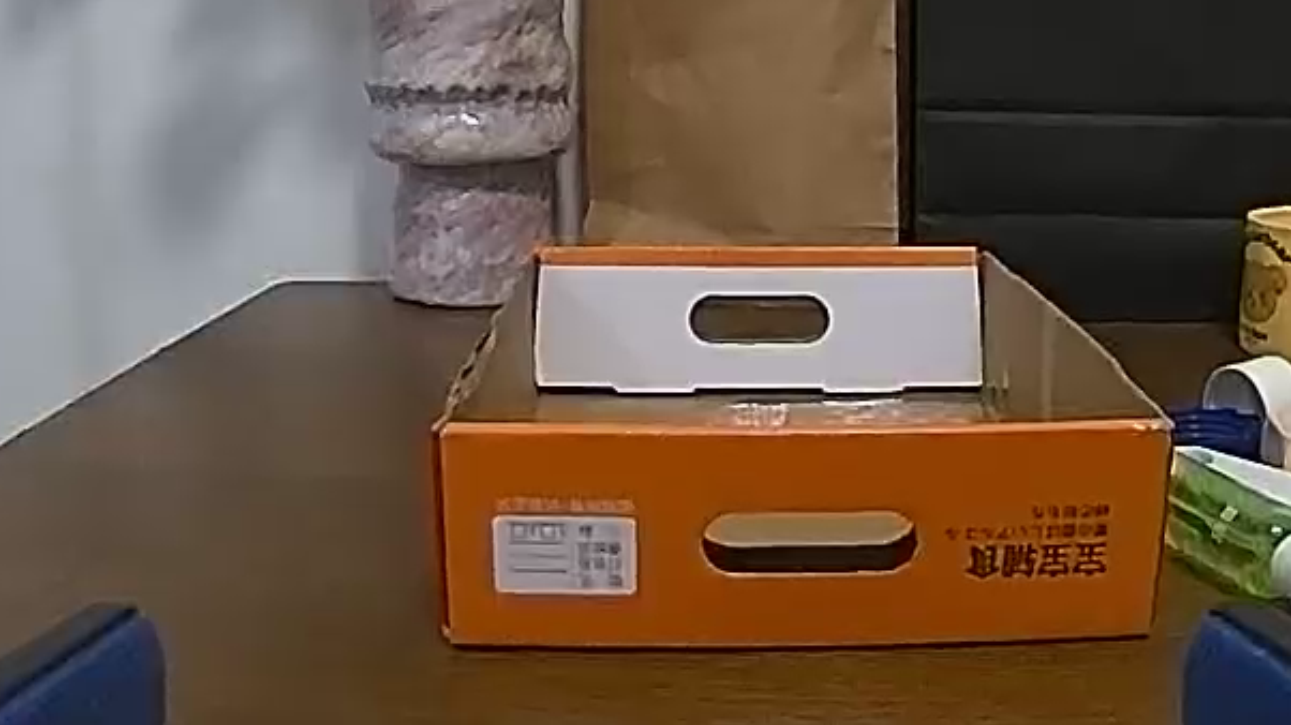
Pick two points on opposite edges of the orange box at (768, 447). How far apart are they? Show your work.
True size ≈ 22.2 cm
Opposite edges: (432, 447), (1169, 447)
Apparent size = 1169 - 432 = 737 px
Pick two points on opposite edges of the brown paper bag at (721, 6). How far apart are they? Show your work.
True size ≈ 20.8 cm
Opposite edges: (582, 7), (897, 5)
Apparent size = sqrt((897 - 582)^2 + (7 - 5)^2) = 315 px
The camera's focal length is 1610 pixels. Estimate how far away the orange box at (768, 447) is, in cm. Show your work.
Depth = focal length * true size / apparent size = 1610 * 22.2 / 737 = 48.5 cm
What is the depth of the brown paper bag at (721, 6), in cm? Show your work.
Depth = focal length * true size / apparent size = 1610 * 20.8 / 315 = 106.3 cm
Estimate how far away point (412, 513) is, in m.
0.62
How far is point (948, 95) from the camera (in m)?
0.97
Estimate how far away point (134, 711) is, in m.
0.13
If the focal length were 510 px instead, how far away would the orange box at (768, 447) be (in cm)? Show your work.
Depth = focal length * true size / apparent size = 510 * 22.2 / 737 = 15.4 cm
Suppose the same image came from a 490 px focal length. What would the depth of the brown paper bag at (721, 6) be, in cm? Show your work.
Depth = focal length * true size / apparent size = 490 * 20.8 / 315 = 32.4 cm
